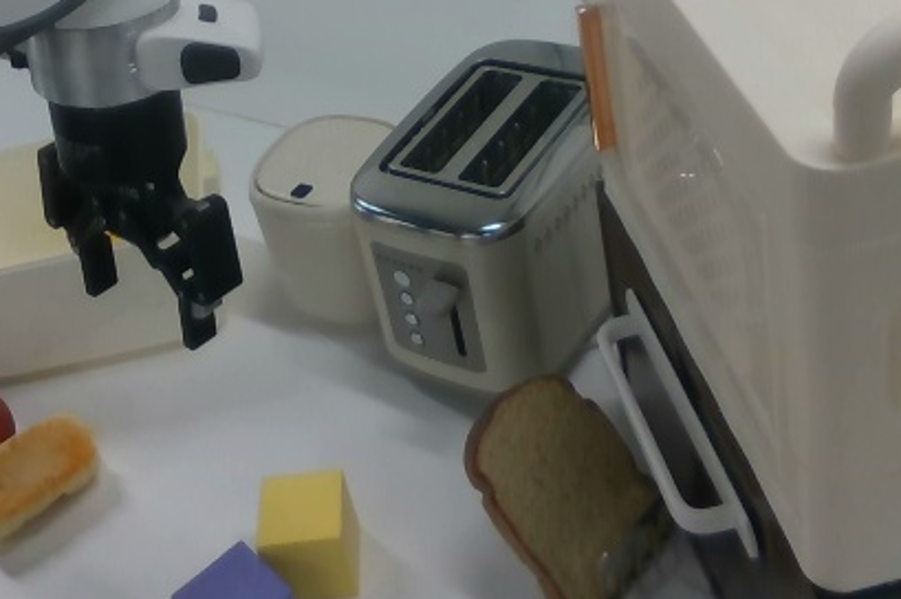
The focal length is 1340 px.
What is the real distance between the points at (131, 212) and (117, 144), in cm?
5.4
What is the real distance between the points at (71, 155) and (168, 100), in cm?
6.2
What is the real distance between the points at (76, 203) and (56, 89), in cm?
15.3
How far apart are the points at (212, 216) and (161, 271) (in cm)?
5.3
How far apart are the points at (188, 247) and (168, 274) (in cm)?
3.4
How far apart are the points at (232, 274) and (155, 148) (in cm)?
8.6
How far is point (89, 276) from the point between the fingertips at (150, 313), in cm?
4.8
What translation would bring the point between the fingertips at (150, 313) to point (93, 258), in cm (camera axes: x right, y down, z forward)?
-3.7, -3.3, 1.2
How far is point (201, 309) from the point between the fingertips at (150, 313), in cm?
6.5
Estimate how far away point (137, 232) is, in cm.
76.7
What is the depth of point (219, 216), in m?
0.75
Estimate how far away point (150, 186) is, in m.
0.75
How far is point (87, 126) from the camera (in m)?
0.73
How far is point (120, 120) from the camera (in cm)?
72.4
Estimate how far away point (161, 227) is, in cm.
76.4
